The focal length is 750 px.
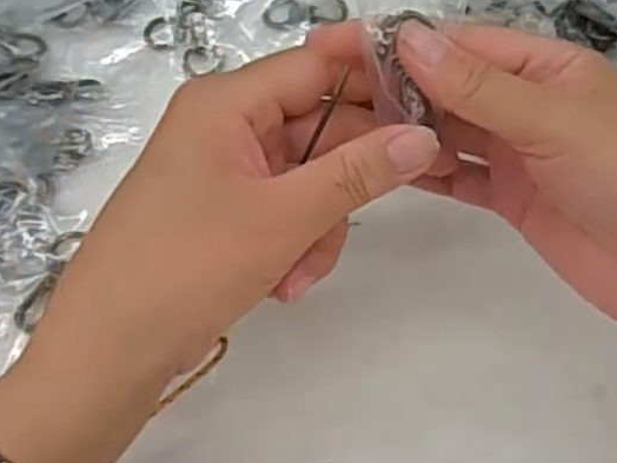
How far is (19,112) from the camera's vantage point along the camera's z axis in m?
0.412

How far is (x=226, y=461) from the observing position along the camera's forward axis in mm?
320

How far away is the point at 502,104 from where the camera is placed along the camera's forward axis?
25.6cm

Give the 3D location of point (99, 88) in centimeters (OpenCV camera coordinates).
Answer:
(-11.2, -7.8, 43.0)

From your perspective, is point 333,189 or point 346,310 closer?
point 333,189

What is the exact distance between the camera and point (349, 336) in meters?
0.345

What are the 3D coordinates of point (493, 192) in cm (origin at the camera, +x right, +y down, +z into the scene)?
(8.3, -1.7, 32.6)

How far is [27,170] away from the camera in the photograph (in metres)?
0.394

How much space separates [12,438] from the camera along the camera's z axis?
0.825 ft

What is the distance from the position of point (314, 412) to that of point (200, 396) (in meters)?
0.048

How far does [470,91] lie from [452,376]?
0.132 metres

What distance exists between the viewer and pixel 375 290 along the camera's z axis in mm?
355

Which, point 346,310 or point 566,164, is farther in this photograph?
point 346,310

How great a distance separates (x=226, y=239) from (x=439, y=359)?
12.9 cm

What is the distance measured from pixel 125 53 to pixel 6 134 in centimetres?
8.1

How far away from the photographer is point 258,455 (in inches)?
12.63

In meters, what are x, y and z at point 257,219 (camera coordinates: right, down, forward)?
(-0.016, -0.004, 0.258)

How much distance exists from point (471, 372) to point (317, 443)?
73mm

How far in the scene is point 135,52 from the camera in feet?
1.452

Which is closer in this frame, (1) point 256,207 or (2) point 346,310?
(1) point 256,207

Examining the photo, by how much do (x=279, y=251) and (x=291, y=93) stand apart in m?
0.062
